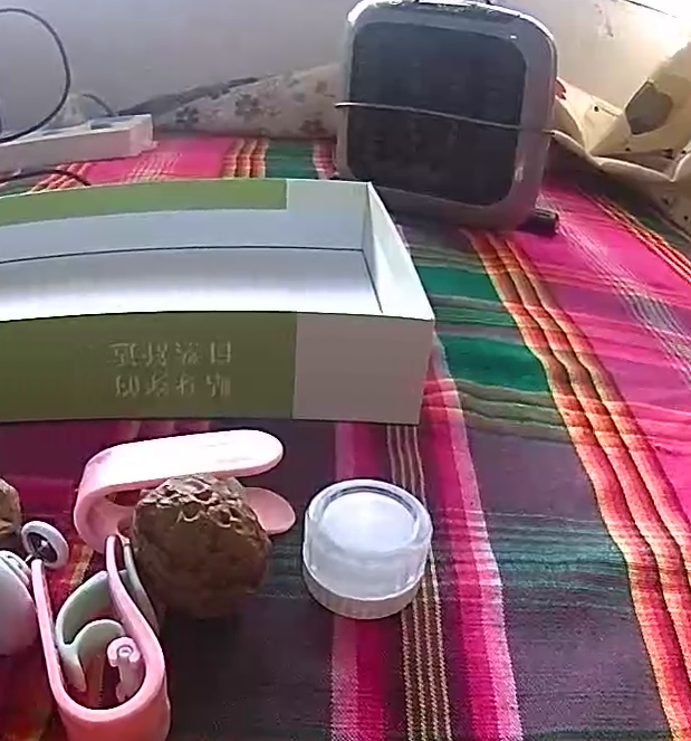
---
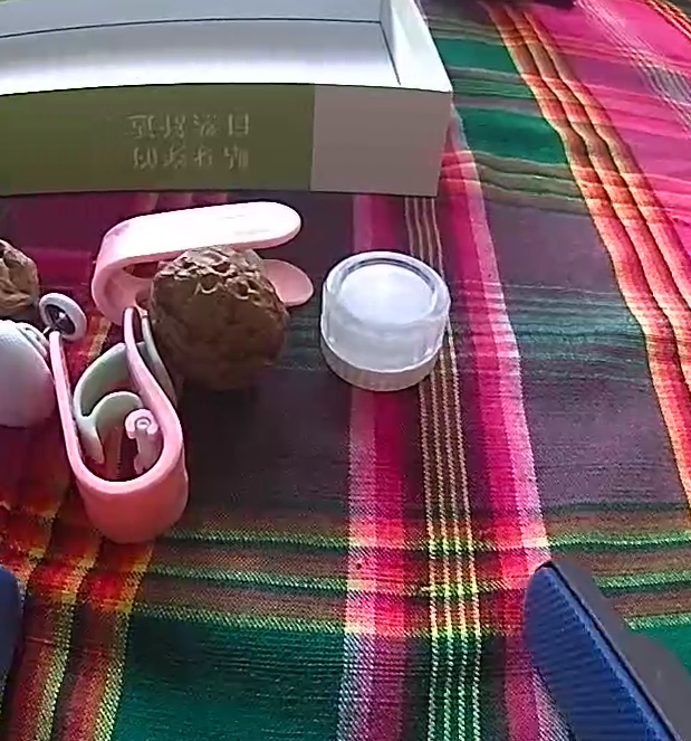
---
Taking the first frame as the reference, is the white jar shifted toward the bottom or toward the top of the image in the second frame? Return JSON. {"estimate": "toward the top"}
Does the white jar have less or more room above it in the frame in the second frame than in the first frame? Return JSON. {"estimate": "less"}
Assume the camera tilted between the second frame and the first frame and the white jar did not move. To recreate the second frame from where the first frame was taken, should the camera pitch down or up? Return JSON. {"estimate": "down"}
